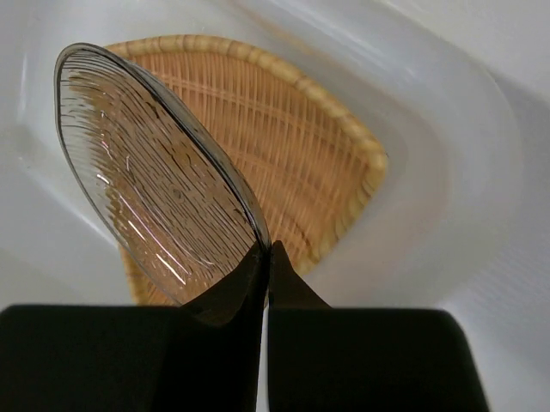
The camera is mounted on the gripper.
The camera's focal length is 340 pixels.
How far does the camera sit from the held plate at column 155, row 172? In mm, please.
168 millimetres
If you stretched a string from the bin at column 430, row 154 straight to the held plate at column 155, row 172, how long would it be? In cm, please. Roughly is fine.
16 centimetres
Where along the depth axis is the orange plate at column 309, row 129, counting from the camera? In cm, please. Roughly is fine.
20 centimetres
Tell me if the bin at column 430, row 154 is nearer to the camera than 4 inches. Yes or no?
no
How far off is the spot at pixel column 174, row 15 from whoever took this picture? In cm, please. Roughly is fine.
25 centimetres
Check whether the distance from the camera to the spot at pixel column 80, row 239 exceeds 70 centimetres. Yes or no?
no
